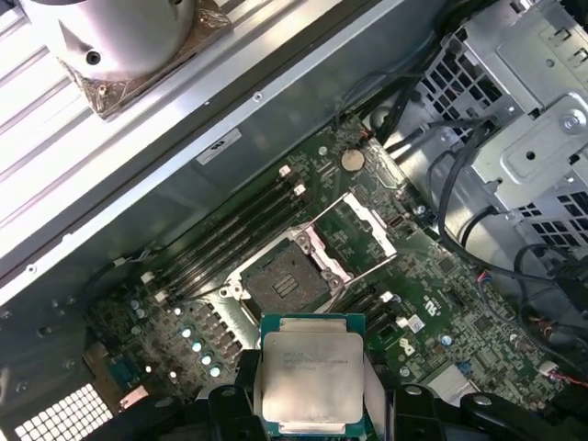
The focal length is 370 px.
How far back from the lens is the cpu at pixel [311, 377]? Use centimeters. 15.4 cm
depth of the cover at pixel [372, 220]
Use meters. 0.318 m
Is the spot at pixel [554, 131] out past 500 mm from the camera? nope
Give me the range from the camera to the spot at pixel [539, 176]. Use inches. 9.4 in
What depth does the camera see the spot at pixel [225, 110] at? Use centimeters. 17.8 cm
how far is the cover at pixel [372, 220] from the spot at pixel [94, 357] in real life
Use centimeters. 25.9 cm
